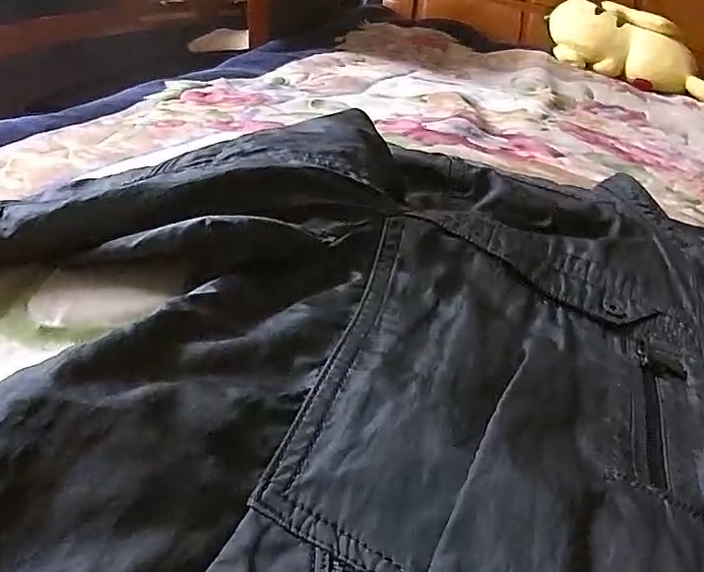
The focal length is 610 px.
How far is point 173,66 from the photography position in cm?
140.6

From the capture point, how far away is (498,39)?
162.5cm

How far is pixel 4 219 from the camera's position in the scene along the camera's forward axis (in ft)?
0.744

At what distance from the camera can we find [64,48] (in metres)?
1.144

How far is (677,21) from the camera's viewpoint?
1.414 meters

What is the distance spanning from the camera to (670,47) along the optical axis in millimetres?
1275

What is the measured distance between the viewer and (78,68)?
1.188m

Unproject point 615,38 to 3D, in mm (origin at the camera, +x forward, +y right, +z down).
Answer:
(1303, 639, -624)

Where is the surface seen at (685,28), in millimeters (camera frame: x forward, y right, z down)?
(1411, 925, -763)

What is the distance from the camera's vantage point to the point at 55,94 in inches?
45.85

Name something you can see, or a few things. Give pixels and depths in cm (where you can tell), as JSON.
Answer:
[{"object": "yellow plush toy", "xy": [623, 42], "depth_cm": 130.3}, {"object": "black jacket", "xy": [506, 475]}]
